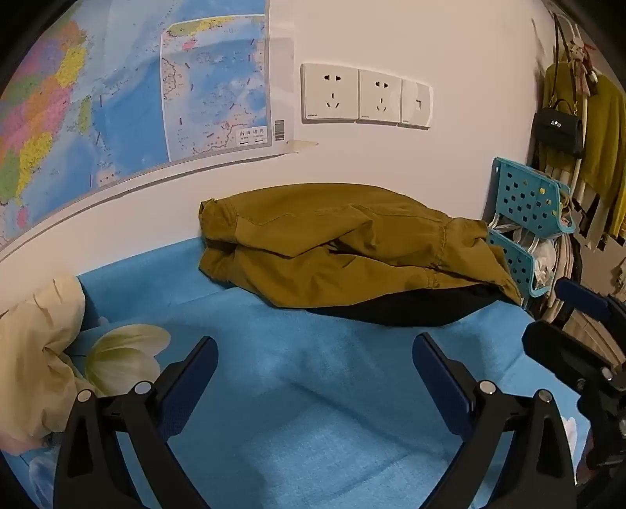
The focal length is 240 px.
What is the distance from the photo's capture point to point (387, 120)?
0.311 m

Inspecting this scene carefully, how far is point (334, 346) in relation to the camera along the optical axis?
0.224 meters

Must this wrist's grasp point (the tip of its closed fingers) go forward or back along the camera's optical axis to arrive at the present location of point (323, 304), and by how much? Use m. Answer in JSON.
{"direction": "forward", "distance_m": 0.115}

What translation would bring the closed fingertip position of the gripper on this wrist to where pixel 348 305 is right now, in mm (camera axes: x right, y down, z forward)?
(35, 7, 111)

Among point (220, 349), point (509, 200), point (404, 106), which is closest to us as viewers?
point (220, 349)

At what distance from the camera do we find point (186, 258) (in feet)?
0.976

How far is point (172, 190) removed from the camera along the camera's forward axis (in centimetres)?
25.2

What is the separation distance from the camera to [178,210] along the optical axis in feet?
0.883

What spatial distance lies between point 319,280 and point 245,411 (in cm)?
15.1

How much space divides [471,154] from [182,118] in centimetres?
57.4

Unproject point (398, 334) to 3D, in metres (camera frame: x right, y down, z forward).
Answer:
(0.088, 0.073, 0.232)

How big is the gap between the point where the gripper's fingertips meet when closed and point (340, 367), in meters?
0.099

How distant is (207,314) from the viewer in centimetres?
25.5

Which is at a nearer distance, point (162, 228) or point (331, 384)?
point (331, 384)

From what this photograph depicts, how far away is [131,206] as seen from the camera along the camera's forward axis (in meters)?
0.234

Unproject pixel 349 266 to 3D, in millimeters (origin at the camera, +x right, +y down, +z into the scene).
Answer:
(37, 2, 255)

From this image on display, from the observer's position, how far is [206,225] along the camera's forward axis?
0.901ft

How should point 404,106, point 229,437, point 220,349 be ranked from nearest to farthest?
point 229,437 < point 220,349 < point 404,106

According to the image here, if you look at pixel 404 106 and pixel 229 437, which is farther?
pixel 404 106

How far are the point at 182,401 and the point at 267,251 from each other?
20.3cm

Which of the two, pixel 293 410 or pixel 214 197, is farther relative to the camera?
pixel 214 197

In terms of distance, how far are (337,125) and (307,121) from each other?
0.045 meters

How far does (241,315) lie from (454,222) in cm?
29.2

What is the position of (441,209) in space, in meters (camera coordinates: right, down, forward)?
(0.296, -0.128, 0.489)

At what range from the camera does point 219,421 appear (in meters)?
0.158

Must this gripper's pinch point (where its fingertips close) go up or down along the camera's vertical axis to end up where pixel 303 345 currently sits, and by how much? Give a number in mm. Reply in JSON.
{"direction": "down", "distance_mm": 45}

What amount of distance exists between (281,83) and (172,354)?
0.341m
